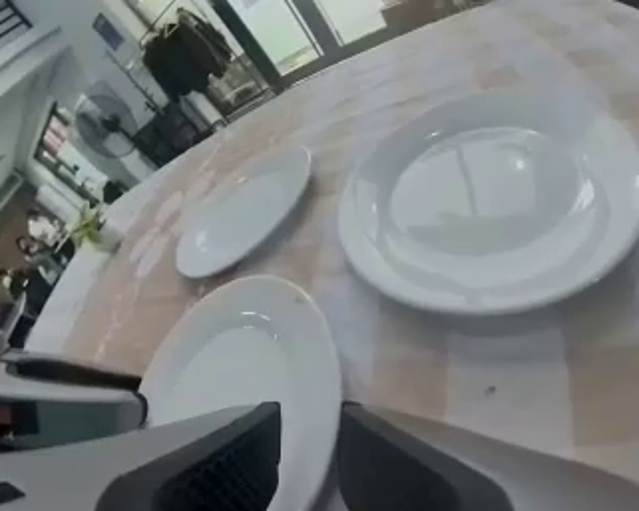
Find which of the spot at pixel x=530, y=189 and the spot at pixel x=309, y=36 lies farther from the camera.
The spot at pixel x=309, y=36.
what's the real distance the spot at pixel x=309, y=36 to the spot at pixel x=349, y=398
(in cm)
Approximately 346.1cm.
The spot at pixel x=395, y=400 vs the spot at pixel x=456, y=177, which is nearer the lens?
The spot at pixel x=395, y=400.
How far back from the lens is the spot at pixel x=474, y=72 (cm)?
Approximately 20.2cm.
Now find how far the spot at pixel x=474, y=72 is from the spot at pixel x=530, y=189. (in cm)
Approximately 15.1cm.
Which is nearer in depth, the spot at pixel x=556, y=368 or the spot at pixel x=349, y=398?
The spot at pixel x=556, y=368.
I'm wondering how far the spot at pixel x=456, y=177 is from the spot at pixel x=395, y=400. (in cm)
Approximately 11.3cm.
